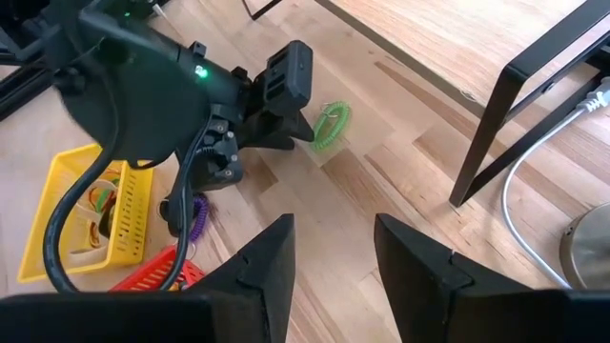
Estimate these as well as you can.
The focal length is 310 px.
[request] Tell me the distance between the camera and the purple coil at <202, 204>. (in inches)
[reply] 13.7 inches
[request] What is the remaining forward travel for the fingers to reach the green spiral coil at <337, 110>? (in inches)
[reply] 10.7 inches
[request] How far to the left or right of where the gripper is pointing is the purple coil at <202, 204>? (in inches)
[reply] left 5.2 inches
